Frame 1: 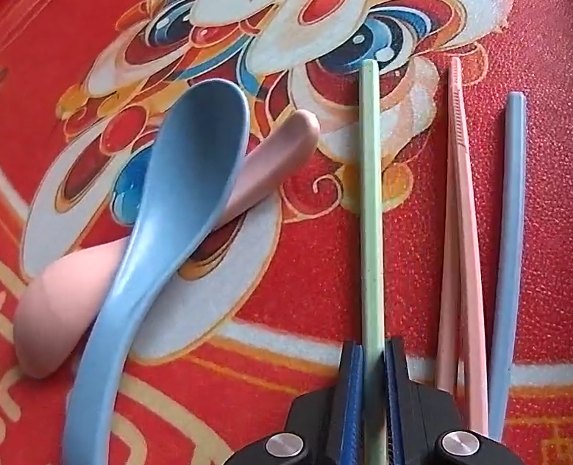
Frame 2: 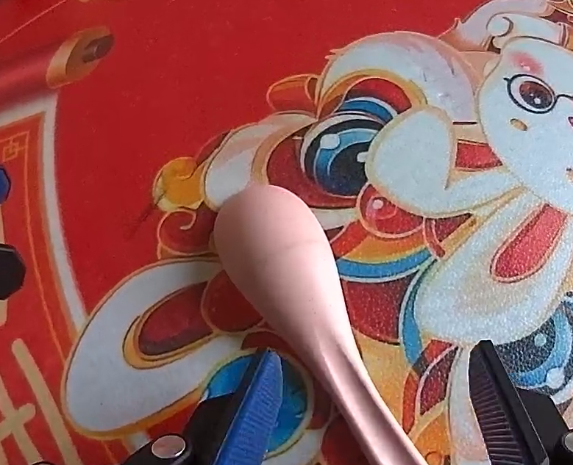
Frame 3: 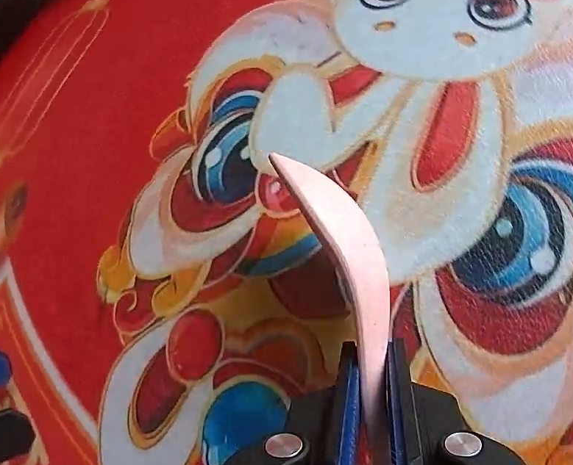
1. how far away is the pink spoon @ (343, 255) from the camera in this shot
11.2 cm.
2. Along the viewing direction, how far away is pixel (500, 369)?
11.3 cm.
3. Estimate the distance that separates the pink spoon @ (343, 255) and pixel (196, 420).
8.2 cm.
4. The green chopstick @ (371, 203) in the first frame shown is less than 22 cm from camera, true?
Yep.
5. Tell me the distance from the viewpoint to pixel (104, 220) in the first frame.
17.5 cm.
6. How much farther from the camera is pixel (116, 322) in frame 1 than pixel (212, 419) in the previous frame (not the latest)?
3.9 cm.
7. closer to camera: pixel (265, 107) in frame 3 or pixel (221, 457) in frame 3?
Pixel (221, 457) in frame 3.
